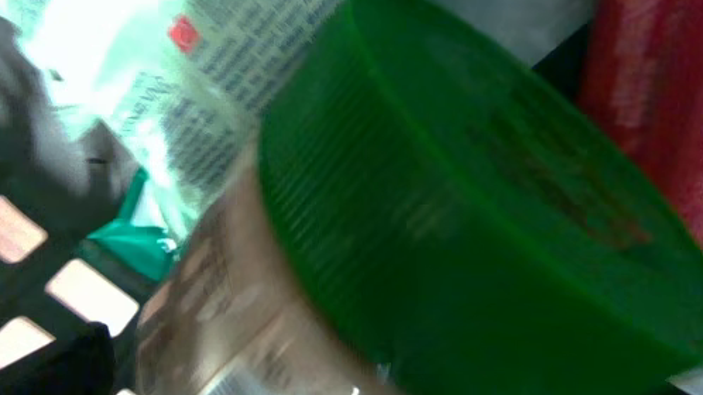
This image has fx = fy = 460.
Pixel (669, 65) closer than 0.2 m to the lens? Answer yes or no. Yes
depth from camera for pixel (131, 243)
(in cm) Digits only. 13.6
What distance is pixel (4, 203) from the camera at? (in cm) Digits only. 12.5
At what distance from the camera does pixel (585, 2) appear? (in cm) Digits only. 8.2
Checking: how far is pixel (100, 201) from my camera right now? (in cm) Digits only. 13.7
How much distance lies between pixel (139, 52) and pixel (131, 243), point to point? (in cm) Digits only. 7.3
